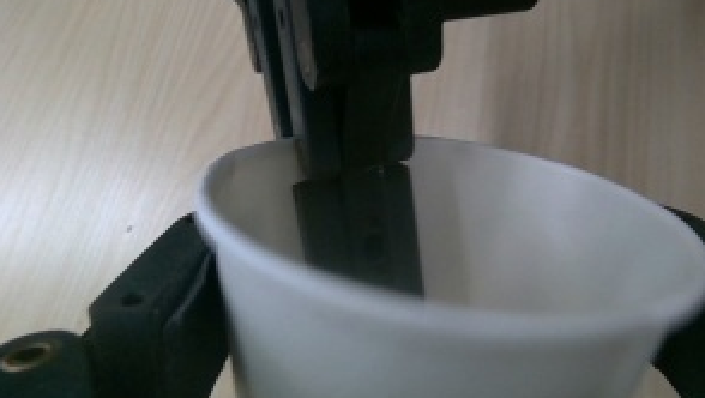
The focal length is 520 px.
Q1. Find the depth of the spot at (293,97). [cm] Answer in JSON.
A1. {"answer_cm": 9.6}

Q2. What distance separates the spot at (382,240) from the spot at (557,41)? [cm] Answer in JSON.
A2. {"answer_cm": 15.2}

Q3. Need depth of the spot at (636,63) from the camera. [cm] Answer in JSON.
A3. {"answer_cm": 18.3}

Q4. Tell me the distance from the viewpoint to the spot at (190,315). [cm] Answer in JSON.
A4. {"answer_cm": 7.2}

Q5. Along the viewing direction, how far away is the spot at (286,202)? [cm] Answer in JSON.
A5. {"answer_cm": 9.4}

